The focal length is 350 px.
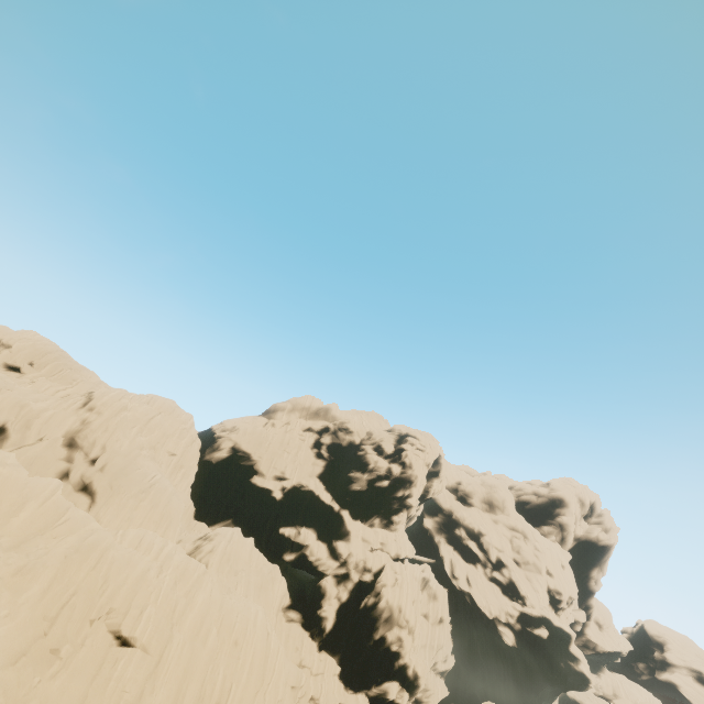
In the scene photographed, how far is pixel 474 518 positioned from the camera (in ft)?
231

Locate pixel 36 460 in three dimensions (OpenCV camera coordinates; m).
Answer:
(-27.63, 9.50, 30.86)

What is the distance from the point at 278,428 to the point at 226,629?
36.8m

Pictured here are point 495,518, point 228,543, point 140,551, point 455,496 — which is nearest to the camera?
point 140,551

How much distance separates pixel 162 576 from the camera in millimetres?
24641

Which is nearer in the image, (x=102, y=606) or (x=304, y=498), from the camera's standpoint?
(x=102, y=606)

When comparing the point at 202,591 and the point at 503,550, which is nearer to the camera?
the point at 202,591

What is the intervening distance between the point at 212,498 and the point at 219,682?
2933 cm

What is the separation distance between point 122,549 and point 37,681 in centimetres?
876

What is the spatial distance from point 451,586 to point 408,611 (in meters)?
16.6

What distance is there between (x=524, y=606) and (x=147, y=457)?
2306 inches

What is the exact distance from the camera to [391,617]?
1724 inches

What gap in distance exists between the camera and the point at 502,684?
49.4m

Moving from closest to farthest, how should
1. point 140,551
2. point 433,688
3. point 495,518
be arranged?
point 140,551, point 433,688, point 495,518

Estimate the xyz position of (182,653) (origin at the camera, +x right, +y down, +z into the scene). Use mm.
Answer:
(-10320, 18336, 21375)

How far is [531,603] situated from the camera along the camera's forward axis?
54656 mm

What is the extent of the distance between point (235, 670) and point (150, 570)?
10468 mm

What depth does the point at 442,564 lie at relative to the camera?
62219mm

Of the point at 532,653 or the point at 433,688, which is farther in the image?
the point at 532,653

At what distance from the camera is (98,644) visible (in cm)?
1953

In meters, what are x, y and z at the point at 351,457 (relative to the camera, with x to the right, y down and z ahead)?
(-0.10, 18.38, 61.59)

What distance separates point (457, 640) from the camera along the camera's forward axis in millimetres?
52312

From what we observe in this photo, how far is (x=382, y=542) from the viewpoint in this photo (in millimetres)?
50469
